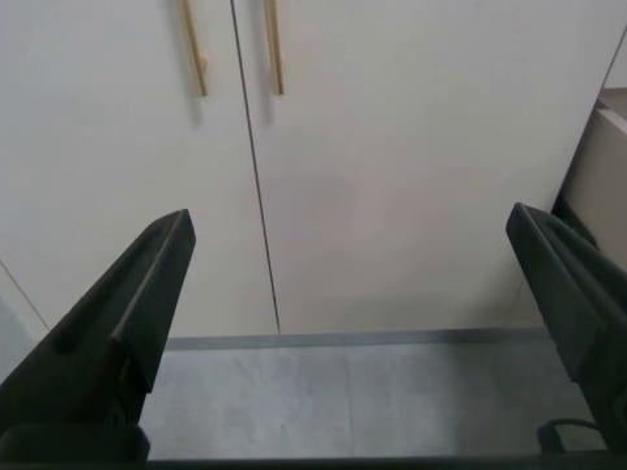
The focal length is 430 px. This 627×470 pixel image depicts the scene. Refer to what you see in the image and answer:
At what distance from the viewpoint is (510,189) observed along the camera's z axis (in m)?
0.539

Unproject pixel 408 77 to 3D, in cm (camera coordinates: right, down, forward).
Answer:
(9.9, -16.4, 44.2)

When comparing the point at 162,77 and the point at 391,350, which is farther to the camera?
the point at 391,350

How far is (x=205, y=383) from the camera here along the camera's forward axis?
76.2 cm

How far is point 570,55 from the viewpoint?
0.432 meters

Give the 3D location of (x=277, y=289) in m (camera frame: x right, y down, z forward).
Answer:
(-0.055, 0.082, 0.646)

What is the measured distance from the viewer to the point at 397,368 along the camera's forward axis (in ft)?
2.553

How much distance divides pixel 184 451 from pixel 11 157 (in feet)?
1.633

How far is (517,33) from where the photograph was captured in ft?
1.367

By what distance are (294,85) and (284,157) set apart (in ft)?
0.283

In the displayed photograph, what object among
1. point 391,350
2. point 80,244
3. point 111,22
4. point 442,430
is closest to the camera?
point 111,22

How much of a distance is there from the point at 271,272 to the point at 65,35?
0.369 metres

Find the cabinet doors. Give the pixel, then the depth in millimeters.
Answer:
(362,170), 515 millimeters

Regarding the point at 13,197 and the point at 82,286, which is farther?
the point at 82,286

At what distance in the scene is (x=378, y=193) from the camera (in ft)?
1.761

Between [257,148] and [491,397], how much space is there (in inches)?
23.30

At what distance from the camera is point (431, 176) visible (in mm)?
524

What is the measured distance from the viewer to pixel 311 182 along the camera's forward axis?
52.2 centimetres
